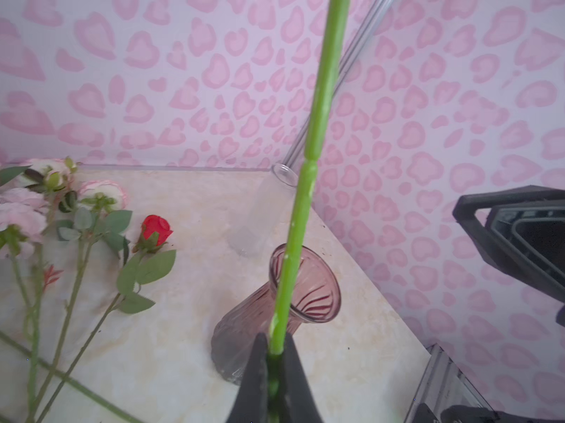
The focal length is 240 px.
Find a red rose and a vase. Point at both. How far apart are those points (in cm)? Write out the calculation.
Red rose: at (155, 224), depth ≈ 43.3 cm
Vase: at (315, 304), depth ≈ 29.9 cm
Offset in the image plane ≈ 28.1 cm
Depth offset = 43.3 - 29.9 = 13.4 cm
Straight-line distance = √(offset in the image plane² + depth offset²) = √(28.1² + 13.4²) = 31.1 cm
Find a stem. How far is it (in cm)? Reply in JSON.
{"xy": [117, 297], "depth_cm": 34.2}
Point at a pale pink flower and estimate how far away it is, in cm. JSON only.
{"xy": [21, 196], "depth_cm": 34.2}
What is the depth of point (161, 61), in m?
0.477
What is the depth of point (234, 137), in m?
0.719
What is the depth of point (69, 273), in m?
0.358
